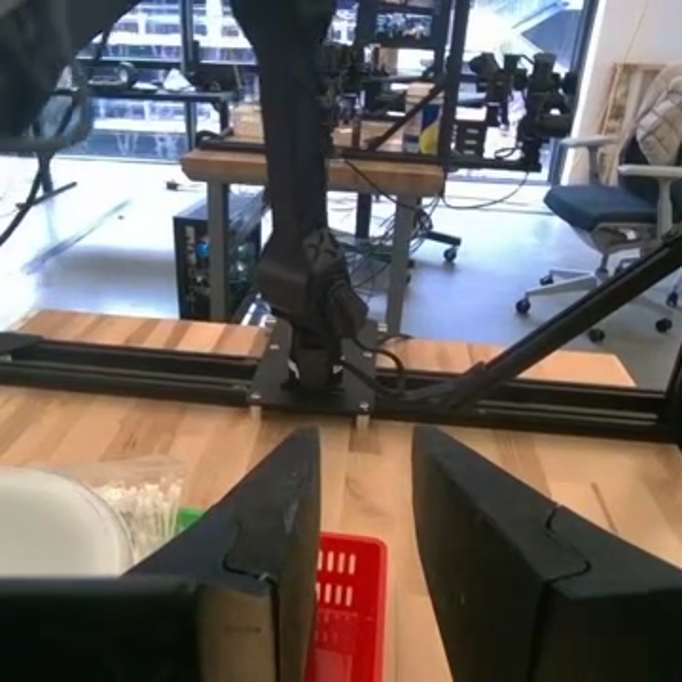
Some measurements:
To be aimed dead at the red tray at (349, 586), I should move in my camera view down.
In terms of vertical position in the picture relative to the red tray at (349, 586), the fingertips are further up.
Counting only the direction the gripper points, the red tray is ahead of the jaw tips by 9.0 inches.
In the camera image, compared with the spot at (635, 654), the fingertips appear higher.
